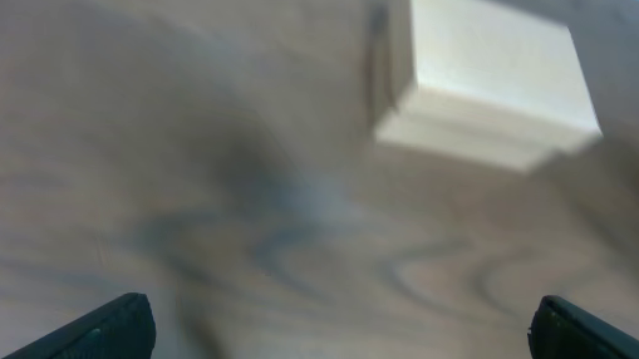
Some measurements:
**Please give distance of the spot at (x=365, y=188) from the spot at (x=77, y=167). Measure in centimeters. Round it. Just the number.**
25

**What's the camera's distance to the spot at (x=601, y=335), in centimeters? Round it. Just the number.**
7

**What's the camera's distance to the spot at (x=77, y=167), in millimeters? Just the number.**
333

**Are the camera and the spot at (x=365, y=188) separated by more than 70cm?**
no

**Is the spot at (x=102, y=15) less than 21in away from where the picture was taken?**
yes

